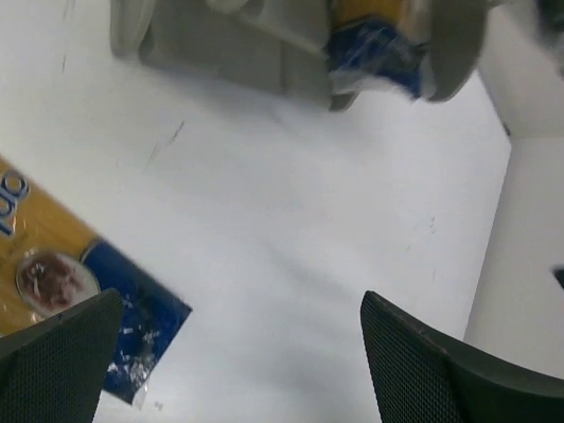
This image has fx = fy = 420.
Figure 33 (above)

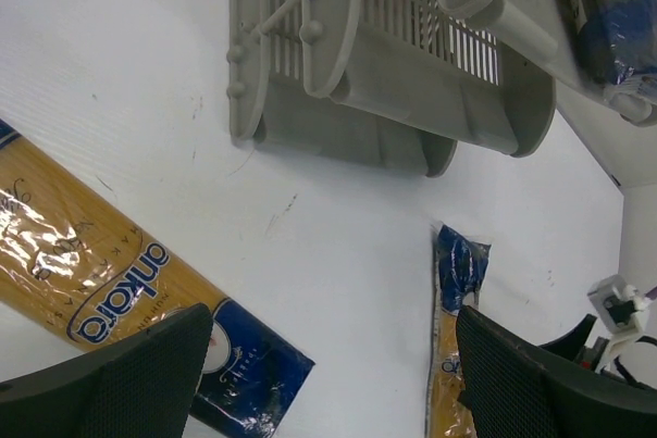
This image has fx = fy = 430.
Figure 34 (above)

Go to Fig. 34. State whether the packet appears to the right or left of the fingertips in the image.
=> left
